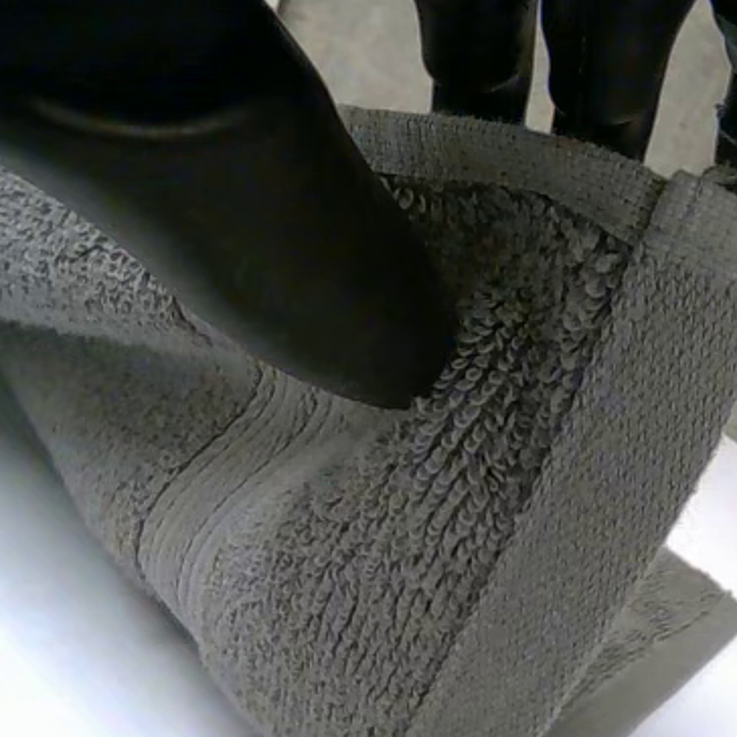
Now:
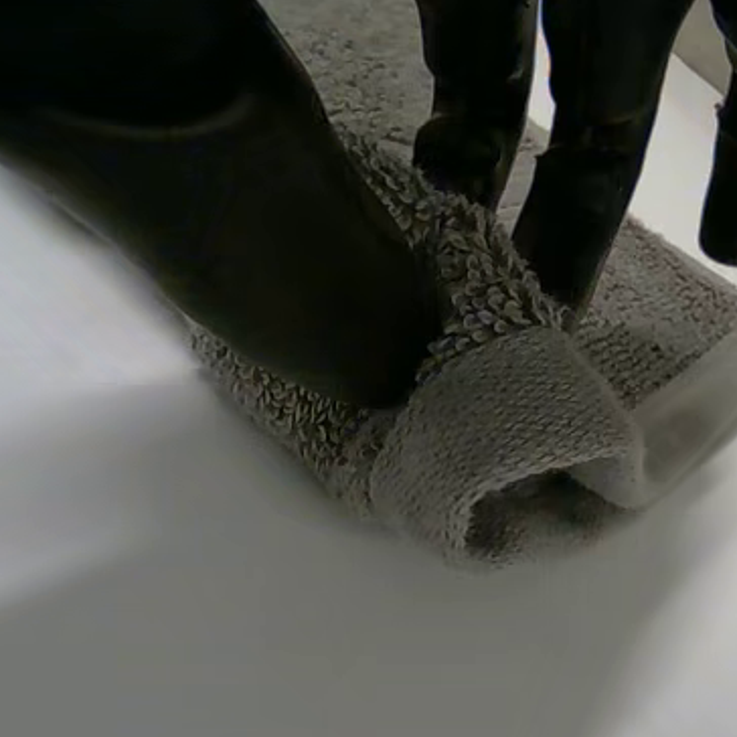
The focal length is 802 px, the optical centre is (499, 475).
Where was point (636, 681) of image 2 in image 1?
out of view
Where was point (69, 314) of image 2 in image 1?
out of view
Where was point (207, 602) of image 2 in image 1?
out of view
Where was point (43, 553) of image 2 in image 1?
out of view
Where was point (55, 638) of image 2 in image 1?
out of view
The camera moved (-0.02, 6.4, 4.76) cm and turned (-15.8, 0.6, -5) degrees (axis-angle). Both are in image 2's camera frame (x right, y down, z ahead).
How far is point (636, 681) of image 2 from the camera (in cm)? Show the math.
Match in image 1: out of view, so can't triangulate
Depth ≈ 28.2 cm
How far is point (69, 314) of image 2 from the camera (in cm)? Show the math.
Match in image 1: out of view, so can't triangulate
Depth ≈ 26.3 cm
